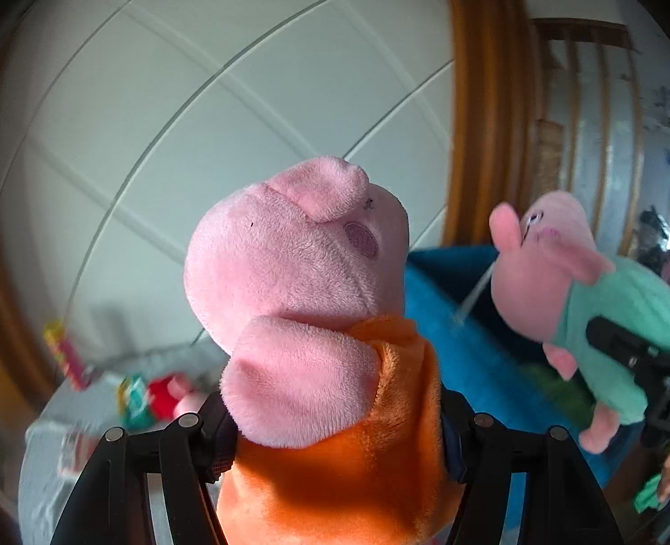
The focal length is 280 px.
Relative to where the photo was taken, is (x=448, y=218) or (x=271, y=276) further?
(x=448, y=218)

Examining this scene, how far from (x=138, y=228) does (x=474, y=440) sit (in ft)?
2.475

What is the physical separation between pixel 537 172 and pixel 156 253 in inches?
61.52

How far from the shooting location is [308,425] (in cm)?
7.0

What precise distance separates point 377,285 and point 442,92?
1.018m

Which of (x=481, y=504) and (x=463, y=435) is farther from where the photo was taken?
(x=463, y=435)

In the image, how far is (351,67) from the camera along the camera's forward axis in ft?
2.099

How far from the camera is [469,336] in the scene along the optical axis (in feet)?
1.054

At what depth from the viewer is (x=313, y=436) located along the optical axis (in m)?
0.070

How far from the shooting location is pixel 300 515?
58mm

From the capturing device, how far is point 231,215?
89mm

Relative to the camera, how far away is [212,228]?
0.294ft

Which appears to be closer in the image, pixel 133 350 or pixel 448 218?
pixel 133 350

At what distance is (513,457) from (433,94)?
1029 millimetres

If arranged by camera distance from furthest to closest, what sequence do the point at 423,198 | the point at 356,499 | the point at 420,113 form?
the point at 423,198 → the point at 420,113 → the point at 356,499

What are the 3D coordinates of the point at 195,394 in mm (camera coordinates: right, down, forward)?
(-273, 232, 452)

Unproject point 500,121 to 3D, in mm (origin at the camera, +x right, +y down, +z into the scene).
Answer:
(587, -555, 760)

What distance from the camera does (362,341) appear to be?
8.0cm

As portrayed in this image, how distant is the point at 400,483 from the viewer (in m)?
0.063

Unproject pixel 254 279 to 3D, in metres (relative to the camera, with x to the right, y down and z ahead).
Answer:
(-0.025, 0.002, 0.084)

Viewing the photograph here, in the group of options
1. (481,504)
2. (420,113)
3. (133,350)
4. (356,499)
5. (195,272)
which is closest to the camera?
(481,504)

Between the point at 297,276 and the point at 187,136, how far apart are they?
0.666 m

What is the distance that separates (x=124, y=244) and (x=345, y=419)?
74.1 cm
